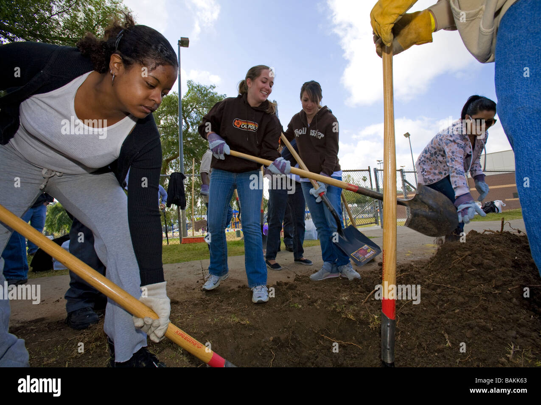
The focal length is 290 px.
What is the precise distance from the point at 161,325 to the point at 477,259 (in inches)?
98.9

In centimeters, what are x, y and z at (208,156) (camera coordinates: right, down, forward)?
(-102, -76, 481)

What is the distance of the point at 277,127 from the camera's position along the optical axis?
2962 mm

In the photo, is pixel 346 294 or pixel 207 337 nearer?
pixel 207 337

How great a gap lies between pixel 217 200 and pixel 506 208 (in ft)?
71.7

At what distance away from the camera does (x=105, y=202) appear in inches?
60.8

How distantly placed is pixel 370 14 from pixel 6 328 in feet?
7.94

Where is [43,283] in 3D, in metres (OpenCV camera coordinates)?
(-2.65, 0.95, 3.45)

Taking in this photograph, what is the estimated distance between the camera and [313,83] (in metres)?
3.48

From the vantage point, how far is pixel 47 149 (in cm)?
149

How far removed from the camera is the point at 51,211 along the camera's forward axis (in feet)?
77.9

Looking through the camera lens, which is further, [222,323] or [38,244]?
[222,323]

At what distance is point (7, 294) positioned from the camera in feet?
4.50

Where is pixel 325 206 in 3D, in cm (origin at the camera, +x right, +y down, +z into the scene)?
(63, 4, 335)

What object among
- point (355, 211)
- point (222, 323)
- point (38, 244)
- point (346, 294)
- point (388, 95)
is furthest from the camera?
point (355, 211)

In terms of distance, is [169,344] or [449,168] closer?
[169,344]

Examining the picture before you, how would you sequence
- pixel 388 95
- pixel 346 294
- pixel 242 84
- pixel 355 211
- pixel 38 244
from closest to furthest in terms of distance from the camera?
1. pixel 38 244
2. pixel 388 95
3. pixel 346 294
4. pixel 242 84
5. pixel 355 211

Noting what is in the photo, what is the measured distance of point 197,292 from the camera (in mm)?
2775

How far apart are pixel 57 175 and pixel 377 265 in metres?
3.33

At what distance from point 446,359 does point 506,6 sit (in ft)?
5.57

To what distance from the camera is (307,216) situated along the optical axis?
1108 centimetres

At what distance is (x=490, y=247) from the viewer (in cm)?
263

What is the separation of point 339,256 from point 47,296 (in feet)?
9.76
